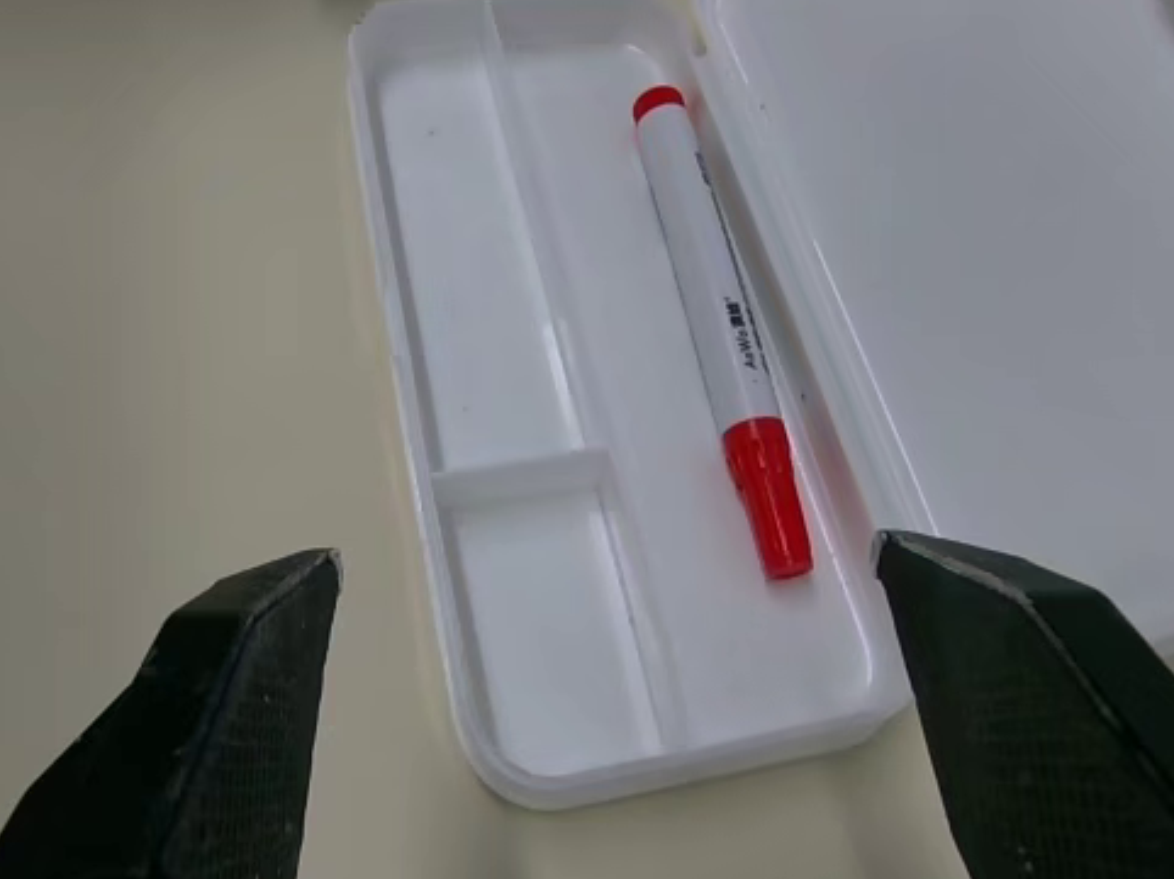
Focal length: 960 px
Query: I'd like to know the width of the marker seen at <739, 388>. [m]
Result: around 0.013 m
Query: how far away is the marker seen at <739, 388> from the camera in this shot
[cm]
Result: around 20.0 cm
